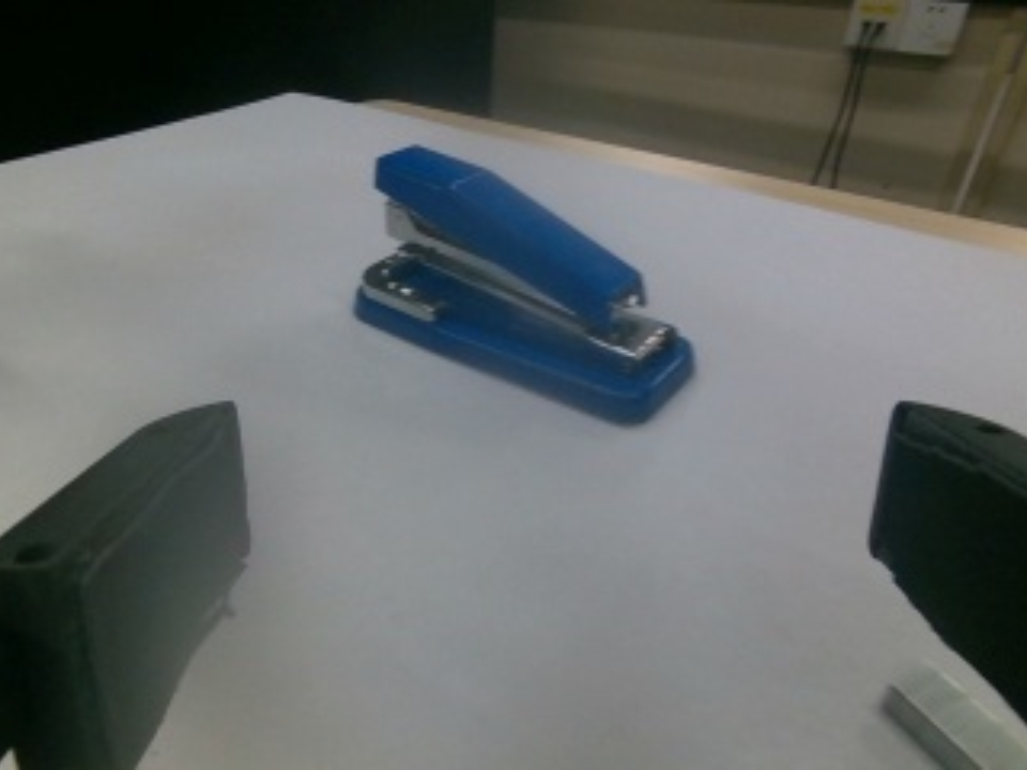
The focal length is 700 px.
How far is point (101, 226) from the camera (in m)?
0.365
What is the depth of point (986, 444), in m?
0.077
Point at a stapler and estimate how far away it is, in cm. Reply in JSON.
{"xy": [495, 290], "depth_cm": 25.5}
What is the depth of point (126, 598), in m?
0.065
